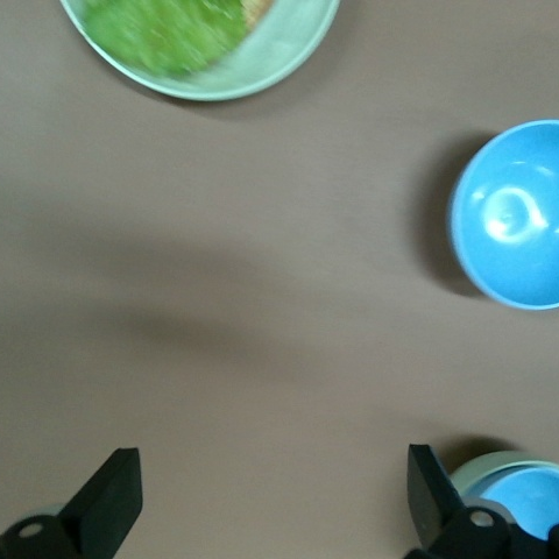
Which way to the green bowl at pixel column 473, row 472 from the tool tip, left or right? I'm going with right.
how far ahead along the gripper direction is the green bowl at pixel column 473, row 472 About 19.7 cm along the axis.
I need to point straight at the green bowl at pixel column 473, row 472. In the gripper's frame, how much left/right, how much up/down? You'd move 14.8 cm right and 11.0 cm down.
